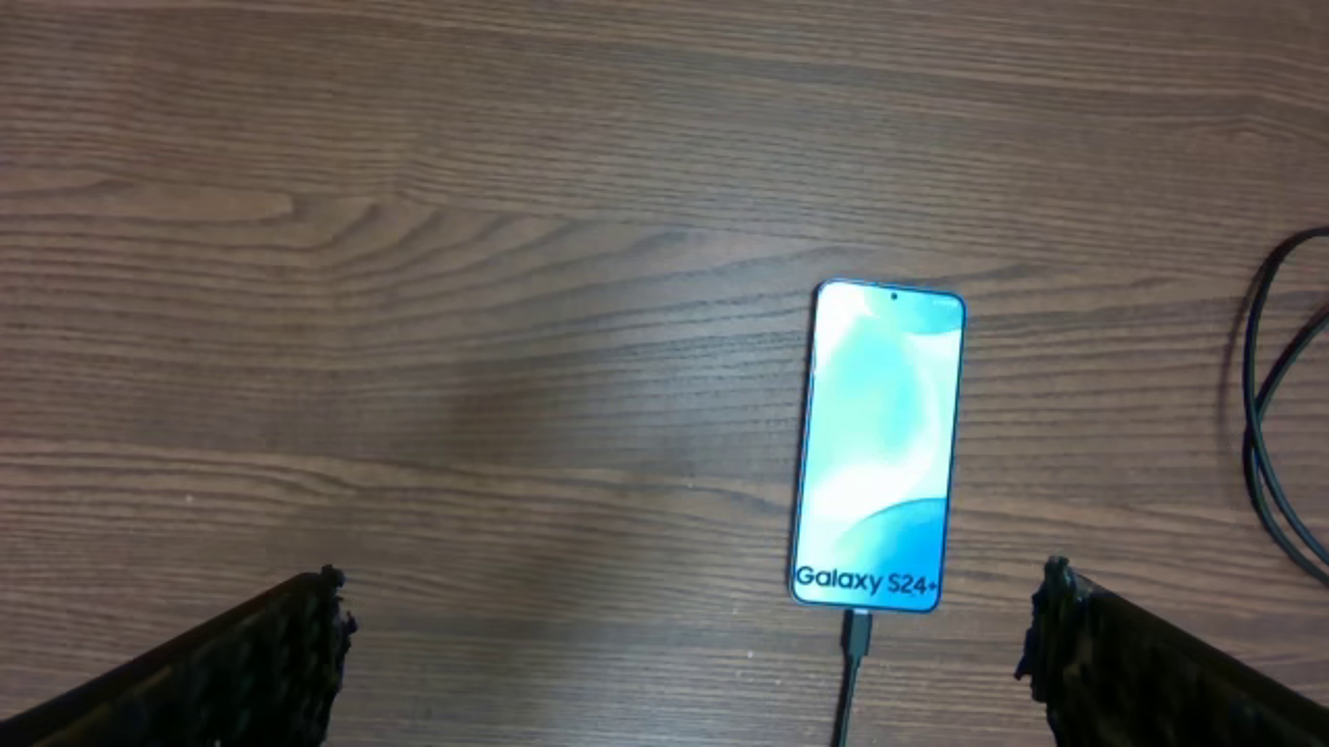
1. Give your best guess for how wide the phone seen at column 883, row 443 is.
My estimate is 2.9 in.
